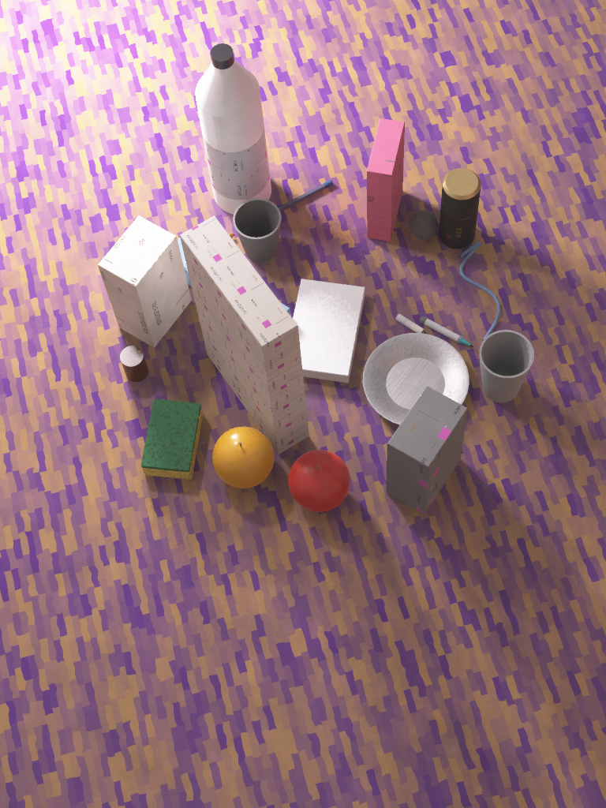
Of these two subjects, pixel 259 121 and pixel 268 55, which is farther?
pixel 268 55

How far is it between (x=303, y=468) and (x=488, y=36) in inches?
32.60

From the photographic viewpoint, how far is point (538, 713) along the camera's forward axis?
1689mm

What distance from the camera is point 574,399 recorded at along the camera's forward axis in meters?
1.877

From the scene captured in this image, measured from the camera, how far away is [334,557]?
1792 mm

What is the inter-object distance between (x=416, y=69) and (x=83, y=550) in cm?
92.3

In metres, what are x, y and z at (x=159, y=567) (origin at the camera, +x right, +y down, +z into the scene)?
(-0.189, 0.216, 1.797)

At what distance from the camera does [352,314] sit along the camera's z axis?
1.927 metres

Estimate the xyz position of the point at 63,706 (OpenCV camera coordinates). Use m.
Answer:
(-0.303, 0.382, 1.721)

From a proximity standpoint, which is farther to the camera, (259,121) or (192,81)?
(192,81)

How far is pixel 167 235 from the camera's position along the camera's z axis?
5.986 ft

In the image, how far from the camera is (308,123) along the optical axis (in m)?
2.106

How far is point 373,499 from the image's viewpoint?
5.989 feet

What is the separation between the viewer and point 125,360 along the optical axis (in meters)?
1.883

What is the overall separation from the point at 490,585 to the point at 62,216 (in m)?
0.846

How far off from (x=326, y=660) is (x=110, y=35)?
1.089 metres

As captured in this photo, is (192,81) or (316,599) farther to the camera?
(192,81)
